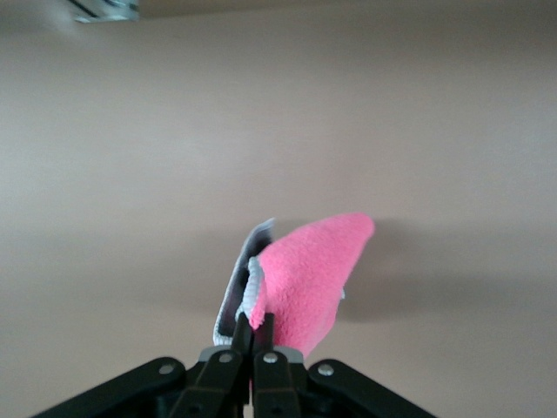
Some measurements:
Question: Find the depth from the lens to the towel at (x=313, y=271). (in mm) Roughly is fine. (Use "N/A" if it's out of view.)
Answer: The camera is 186 millimeters from the towel at (x=313, y=271).

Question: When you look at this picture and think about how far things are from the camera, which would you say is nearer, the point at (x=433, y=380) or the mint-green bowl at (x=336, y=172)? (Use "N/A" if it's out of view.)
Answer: N/A

